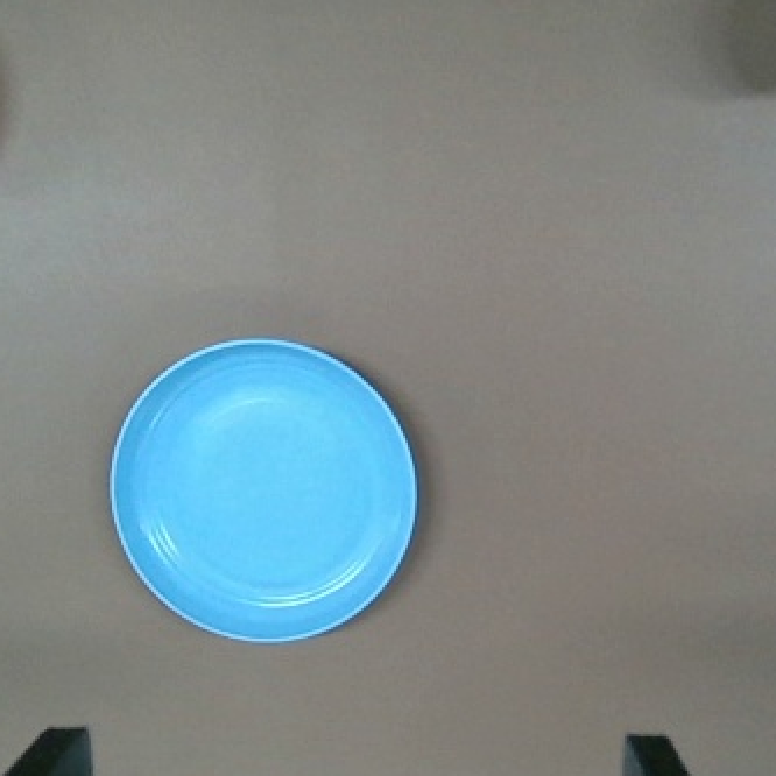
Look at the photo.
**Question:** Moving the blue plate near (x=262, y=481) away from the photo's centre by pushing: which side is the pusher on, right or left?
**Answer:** Right.

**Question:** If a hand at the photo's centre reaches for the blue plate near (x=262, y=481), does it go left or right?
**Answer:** Left.

